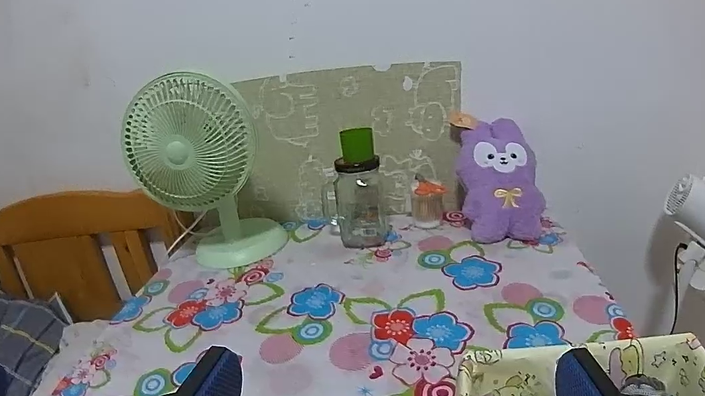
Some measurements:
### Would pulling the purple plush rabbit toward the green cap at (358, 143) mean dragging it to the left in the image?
Yes

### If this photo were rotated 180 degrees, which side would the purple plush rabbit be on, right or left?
Left

